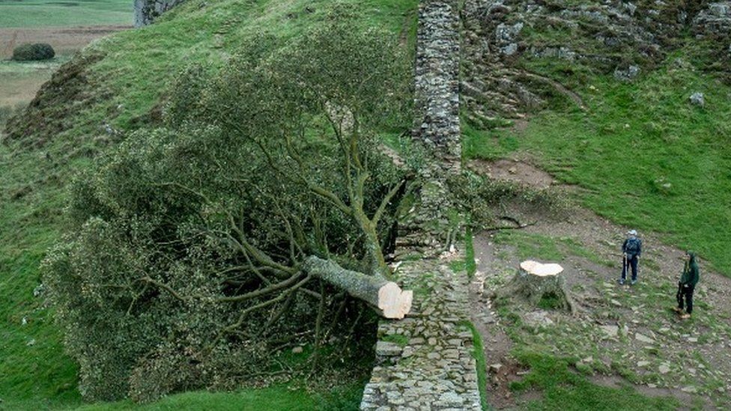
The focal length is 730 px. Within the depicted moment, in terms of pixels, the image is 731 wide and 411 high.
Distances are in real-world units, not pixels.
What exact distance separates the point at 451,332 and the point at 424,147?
12.8 m

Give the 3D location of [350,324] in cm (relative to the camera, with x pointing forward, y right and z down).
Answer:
(1848, -39, 303)

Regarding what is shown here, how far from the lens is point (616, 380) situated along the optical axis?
53.0 ft

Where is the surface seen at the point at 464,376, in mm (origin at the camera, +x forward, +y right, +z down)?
(14391, 1965, 3382)

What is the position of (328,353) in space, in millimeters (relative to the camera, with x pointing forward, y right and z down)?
(17734, -905, 3619)

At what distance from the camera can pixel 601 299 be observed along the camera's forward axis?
63.7 ft

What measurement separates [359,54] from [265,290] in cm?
756

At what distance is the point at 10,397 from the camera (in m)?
21.5

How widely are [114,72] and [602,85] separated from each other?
27.9m

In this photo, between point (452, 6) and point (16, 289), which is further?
point (452, 6)

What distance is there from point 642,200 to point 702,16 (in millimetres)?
13324

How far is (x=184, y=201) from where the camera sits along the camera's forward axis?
769 inches

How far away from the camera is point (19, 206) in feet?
113

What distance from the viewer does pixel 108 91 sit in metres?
41.2

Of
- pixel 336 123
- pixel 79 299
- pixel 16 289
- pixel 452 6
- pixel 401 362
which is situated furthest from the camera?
pixel 452 6

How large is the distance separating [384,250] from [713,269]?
9.96 meters

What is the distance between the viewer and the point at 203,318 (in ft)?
57.5

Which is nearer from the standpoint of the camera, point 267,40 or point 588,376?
point 588,376

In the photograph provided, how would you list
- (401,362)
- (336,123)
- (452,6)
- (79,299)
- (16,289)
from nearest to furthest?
(401,362), (79,299), (336,123), (16,289), (452,6)

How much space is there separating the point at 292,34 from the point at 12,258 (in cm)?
1950

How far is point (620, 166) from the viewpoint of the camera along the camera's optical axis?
27703mm

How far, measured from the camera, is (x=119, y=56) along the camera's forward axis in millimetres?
45500

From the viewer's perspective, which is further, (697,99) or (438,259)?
(697,99)
